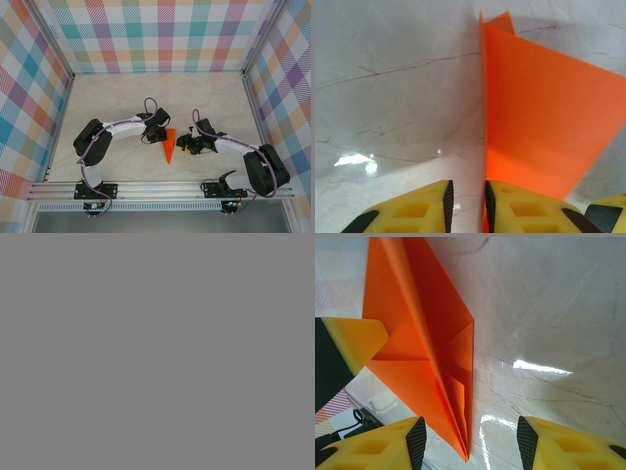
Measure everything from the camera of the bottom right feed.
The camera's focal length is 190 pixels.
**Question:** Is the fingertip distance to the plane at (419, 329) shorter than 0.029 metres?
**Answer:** No.

